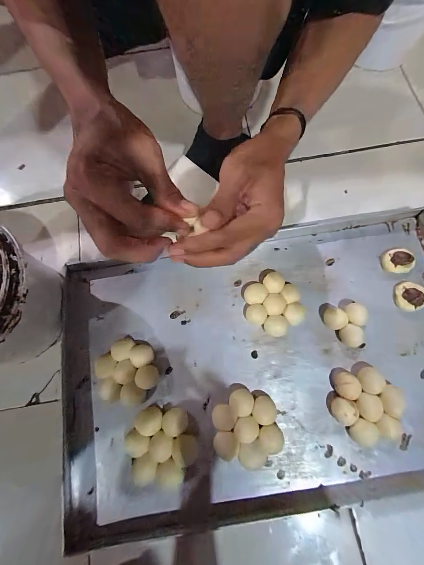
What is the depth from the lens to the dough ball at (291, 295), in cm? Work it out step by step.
Opposite edges: (289, 283), (289, 304)
Actual size across the view ≈ 3.8 cm
Apparent size = 304 - 283 = 21 px
Focal length ≈ 250 px
Depth = focal length * actual size / apparent size = 250 * 3.8 / 21 = 45.2 cm
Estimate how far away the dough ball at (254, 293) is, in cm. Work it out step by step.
Opposite edges: (243, 293), (268, 293)
Actual size across the view ≈ 4.5 cm
Apparent size = 268 - 243 = 25 px
Depth = focal length * actual size / apparent size = 250 * 4.5 / 25 = 45.0 cm
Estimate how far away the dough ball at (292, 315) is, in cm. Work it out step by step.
Opposite edges: (294, 302), (294, 326)
Actual size across the view ≈ 4.2 cm
Apparent size = 326 - 302 = 24 px
Depth = focal length * actual size / apparent size = 250 * 4.2 / 24 = 43.8 cm
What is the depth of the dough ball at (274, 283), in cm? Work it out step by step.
Opposite edges: (262, 282), (285, 282)
Actual size across the view ≈ 4.2 cm
Apparent size = 285 - 262 = 23 px
Depth = focal length * actual size / apparent size = 250 * 4.2 / 23 = 45.7 cm
